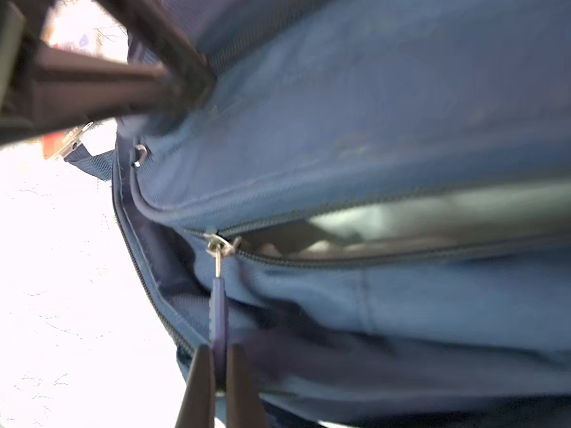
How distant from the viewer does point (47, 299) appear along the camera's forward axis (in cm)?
26.4

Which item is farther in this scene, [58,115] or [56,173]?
[56,173]

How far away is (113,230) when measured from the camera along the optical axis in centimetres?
26.0

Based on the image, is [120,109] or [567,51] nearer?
[567,51]

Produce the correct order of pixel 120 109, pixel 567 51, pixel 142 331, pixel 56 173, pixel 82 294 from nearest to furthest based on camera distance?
1. pixel 567 51
2. pixel 120 109
3. pixel 142 331
4. pixel 82 294
5. pixel 56 173

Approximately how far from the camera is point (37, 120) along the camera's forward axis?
79mm

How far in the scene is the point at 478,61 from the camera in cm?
7.6

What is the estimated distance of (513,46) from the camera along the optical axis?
0.074m

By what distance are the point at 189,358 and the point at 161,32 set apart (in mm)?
130

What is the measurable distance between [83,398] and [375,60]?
282 millimetres

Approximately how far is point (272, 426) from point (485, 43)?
0.426ft

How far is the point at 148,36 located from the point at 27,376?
0.306m

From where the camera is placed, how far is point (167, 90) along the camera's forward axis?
0.330 ft

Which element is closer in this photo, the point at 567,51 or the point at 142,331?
the point at 567,51

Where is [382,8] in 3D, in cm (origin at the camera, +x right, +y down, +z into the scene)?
(2.4, -5.0, 8.5)

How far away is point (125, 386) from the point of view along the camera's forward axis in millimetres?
222

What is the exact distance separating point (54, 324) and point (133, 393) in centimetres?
10.4

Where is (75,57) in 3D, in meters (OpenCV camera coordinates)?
(-0.072, -0.050, 0.095)

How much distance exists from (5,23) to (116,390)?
9.36 inches

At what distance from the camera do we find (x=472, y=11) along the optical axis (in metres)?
0.078

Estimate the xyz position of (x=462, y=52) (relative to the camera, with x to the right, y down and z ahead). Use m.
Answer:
(0.038, -0.034, 0.077)

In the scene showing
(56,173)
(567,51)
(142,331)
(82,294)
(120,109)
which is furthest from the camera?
(56,173)

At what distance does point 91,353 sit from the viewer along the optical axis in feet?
0.777
